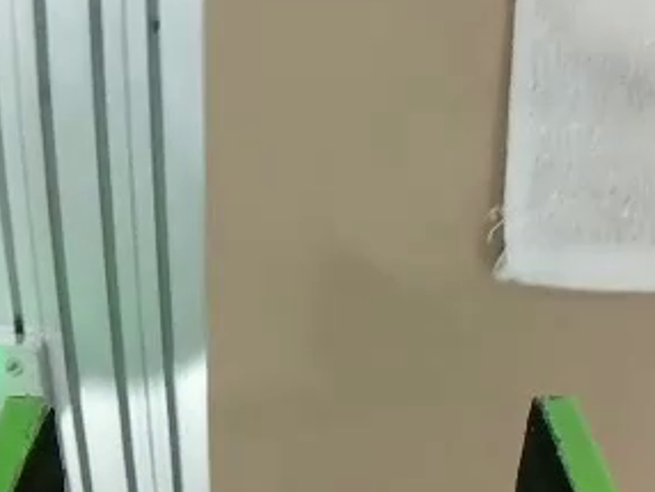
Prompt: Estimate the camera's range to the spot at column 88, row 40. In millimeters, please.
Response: 403

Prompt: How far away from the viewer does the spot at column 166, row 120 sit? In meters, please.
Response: 0.423

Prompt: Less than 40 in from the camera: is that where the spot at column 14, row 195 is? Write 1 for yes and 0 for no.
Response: 1

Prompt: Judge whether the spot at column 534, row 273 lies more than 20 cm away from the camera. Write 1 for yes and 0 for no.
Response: 1

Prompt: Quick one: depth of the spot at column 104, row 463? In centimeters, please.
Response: 50.1

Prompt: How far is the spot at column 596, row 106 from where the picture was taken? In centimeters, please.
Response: 27.7

